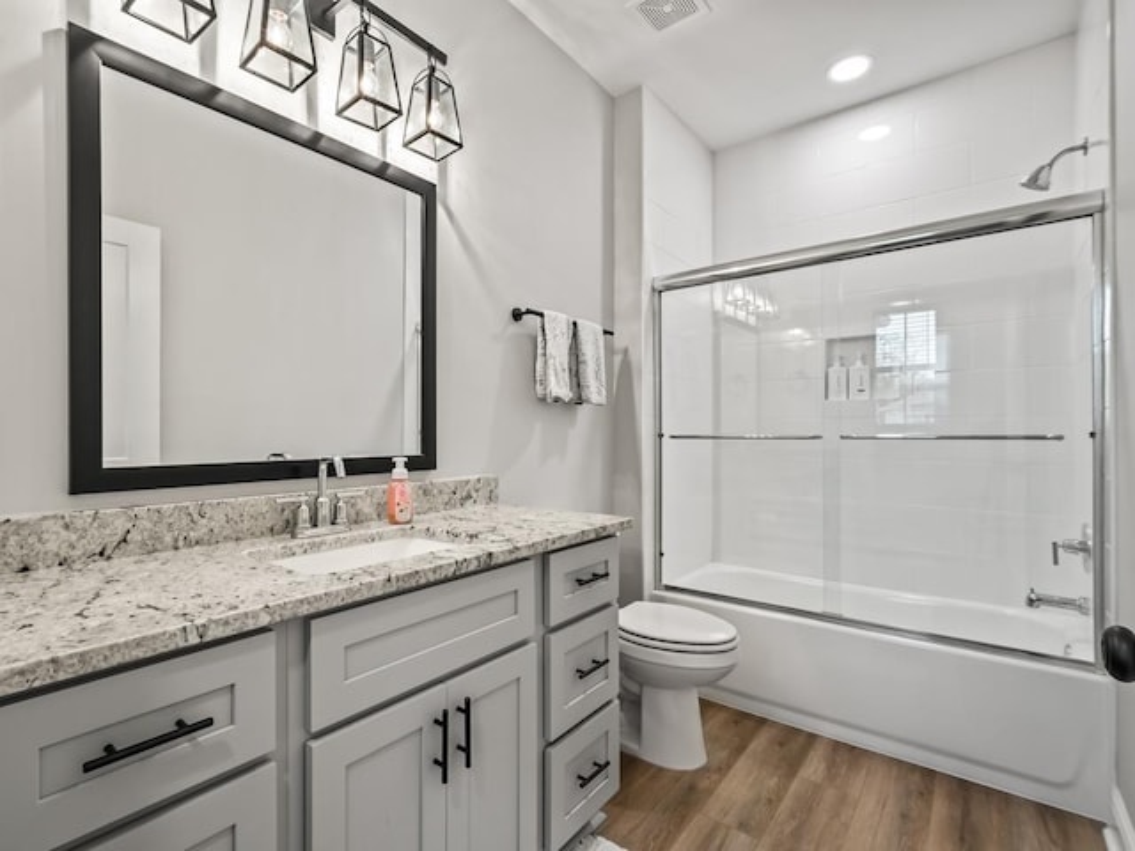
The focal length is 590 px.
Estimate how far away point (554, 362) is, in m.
2.113
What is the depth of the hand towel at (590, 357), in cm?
223.8
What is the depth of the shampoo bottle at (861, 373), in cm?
266.4
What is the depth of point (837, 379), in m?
2.713
